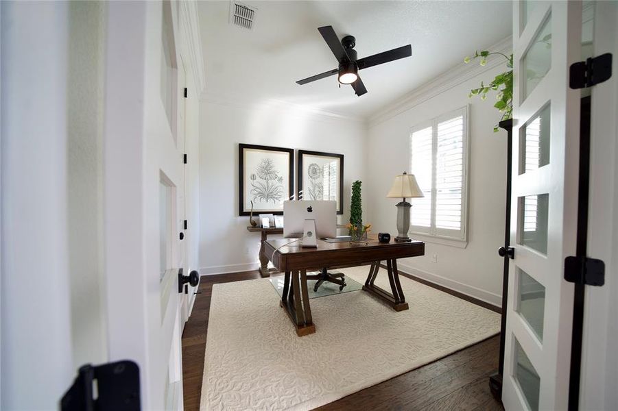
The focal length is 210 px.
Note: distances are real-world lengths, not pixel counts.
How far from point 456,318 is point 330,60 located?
125 inches

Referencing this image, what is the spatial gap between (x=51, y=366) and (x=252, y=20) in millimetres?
2633

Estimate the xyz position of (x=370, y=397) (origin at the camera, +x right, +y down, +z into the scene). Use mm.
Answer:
(362, 1140, 1270)

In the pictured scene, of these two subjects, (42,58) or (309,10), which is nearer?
(42,58)

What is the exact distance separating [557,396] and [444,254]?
2413 mm

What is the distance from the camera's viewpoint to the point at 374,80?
3.06 m

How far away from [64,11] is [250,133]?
349 centimetres

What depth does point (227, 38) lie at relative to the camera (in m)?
2.25

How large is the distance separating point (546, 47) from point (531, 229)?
81 cm

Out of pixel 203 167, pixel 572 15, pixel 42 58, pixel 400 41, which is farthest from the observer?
pixel 203 167

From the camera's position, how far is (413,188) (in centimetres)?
217

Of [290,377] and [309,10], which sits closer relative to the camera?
[290,377]

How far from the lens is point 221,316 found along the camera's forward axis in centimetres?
212

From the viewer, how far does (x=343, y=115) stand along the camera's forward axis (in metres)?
4.23

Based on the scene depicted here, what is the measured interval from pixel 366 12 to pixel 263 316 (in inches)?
120

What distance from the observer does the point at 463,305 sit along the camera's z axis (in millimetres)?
2400

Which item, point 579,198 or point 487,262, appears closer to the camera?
point 579,198

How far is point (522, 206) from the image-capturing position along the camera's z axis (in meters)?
1.12

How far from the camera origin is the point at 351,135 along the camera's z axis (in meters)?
4.38

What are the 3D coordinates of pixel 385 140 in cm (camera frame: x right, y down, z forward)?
(144, -122, 404)

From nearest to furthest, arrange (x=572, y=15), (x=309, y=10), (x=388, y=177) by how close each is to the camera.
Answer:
(x=572, y=15)
(x=309, y=10)
(x=388, y=177)

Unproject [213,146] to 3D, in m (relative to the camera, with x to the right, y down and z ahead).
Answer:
(-1.50, -0.92, 3.37)

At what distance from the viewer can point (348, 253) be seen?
1915 millimetres
